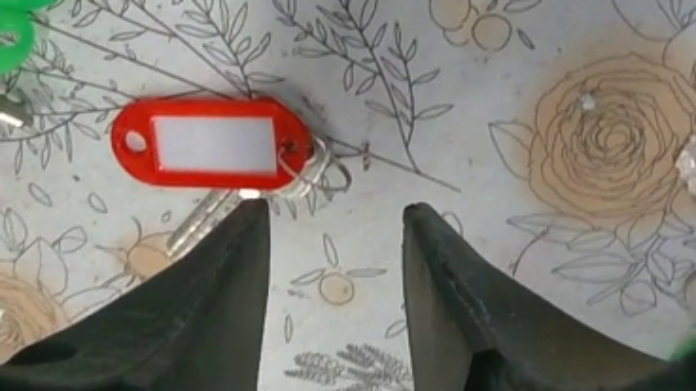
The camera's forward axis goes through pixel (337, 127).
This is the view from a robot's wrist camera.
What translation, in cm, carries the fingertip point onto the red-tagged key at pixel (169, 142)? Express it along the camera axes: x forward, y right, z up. [2.9, -4.0, 1.5]
